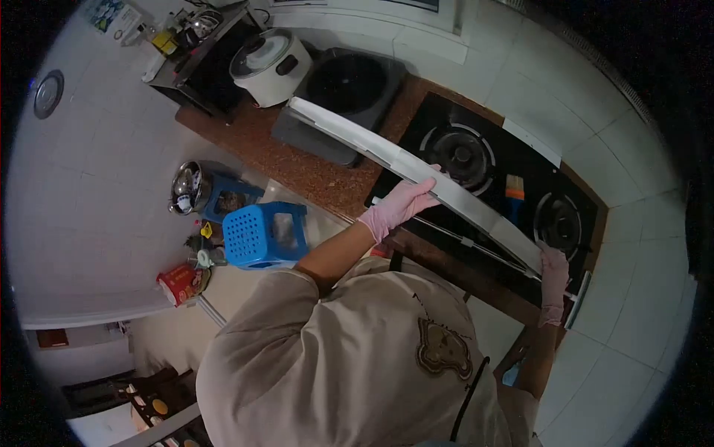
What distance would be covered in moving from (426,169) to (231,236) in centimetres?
99.0

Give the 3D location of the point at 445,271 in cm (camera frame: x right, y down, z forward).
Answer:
(25.9, 14.2, 61.1)

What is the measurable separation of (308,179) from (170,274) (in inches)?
53.33

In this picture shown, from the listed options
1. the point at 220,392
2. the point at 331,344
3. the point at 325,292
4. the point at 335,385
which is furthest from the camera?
the point at 325,292

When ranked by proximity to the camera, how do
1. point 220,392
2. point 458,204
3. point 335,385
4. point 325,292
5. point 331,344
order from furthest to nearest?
point 458,204, point 325,292, point 331,344, point 335,385, point 220,392

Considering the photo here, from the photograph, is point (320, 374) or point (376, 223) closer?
point (320, 374)

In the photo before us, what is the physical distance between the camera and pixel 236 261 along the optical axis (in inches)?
41.83

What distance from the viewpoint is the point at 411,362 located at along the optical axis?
0.195 m

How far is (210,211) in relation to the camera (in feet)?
3.996

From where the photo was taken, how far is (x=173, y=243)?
4.103 feet

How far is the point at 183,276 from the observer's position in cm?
123.3

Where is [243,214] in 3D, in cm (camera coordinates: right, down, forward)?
(-55.0, -3.6, 104.4)

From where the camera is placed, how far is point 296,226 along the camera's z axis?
1.315 meters

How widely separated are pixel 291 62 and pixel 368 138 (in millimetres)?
348

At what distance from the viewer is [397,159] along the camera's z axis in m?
0.492

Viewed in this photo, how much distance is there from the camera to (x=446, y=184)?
1.539 ft

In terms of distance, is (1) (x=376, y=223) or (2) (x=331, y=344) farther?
(1) (x=376, y=223)

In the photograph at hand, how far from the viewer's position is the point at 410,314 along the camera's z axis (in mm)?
253

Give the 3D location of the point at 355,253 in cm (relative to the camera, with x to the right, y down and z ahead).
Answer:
(0.1, 6.0, 43.4)

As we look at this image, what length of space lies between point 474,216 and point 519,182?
25.1cm

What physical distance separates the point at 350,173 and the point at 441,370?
0.548 metres

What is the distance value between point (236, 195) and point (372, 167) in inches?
47.77
